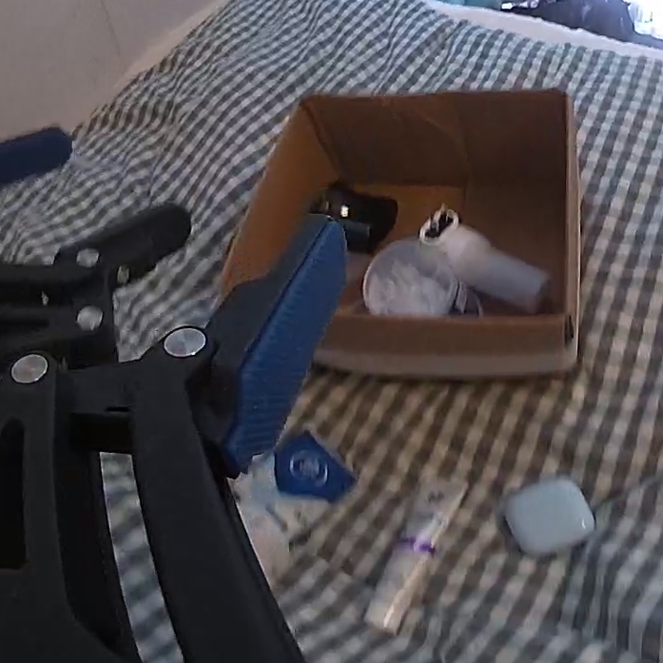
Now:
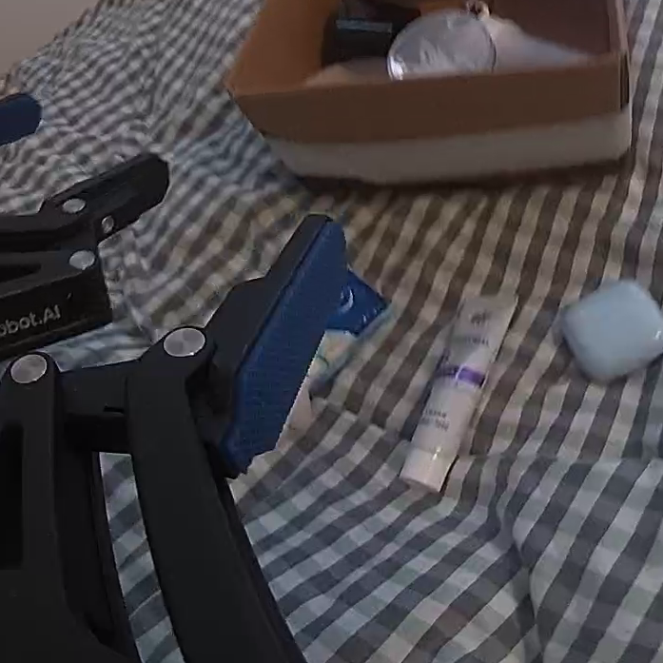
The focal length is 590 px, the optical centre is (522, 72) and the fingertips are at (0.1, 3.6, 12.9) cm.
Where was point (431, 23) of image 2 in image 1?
[403, 242]
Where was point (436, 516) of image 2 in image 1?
[391, 649]
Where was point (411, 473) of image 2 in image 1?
[372, 618]
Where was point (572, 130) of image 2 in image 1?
[522, 356]
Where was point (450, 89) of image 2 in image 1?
[416, 327]
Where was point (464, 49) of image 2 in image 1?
[431, 285]
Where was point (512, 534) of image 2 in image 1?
out of view
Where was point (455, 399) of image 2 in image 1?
[410, 564]
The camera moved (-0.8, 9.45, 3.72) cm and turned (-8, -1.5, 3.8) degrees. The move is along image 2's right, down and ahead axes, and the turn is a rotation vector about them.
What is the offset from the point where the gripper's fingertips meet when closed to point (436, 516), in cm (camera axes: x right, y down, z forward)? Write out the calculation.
Match in image 1: (391, 649)
Lens distortion: too large to triangulate
Depth ≈ 20.0 cm
Right of the camera ≈ -3.8 cm
Down from the camera ≈ 19.3 cm
From the fingertips = (right, down, depth) - fingertips = (-3.8, 19.3, 20.0) - (0.1, 3.6, 12.9) = (-3.9, 15.7, 7.1) cm
Between the fingers? no
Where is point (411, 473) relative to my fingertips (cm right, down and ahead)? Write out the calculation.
Match in image 1: (372, 618)
Lens distortion: too large to triangulate
Depth ≈ 21.6 cm
Right of the camera ≈ -5.0 cm
Down from the camera ≈ 18.0 cm
From the fingertips = (right, down, depth) - fingertips = (-5.0, 18.0, 21.6) - (0.1, 3.6, 12.9) = (-5.1, 14.4, 8.7) cm
Between the fingers? no
